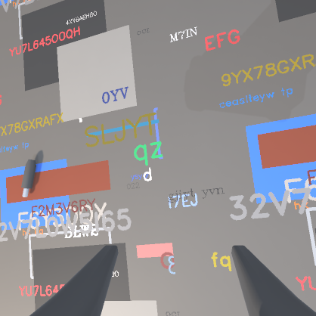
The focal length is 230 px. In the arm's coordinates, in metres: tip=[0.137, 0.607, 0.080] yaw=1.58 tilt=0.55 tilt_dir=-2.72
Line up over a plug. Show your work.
Plug: pixel (28, 177)
Where the gripper would land: (206, 221)
Gap right in the picture ≈ -0.208 m
Gap up in the picture ≈ 0.047 m
Picture right, in the arm's axes = (cos(yaw), sin(yaw)) = (cos(1.58), sin(1.58)) = (-0.009, 1.000)
Picture up, in the arm's axes = (-sin(yaw), cos(yaw)) = (-1.000, -0.009)
Move = gap right * picture right + gap up * picture up = -0.208 * (-0.009, 1.000) + 0.047 * (-1.000, -0.009) = (-0.045, -0.208) m
New position = tip + move = (0.137, 0.607) + (-0.045, -0.208) = (0.092, 0.399) m
Length of the move = sqrt((-0.045)^2 + (-0.208)^2) = 0.213 m
Lined up before moving (within 0.02 m)? 0.213 >= 0.02, so no
